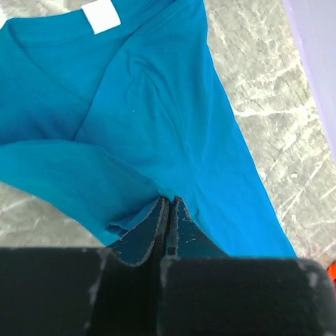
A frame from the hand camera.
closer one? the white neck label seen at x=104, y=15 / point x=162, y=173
It looks like the white neck label seen at x=104, y=15 is nearer.
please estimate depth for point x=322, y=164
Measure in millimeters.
That's 473 mm.
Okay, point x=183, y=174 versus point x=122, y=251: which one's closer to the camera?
Point x=122, y=251, I think.
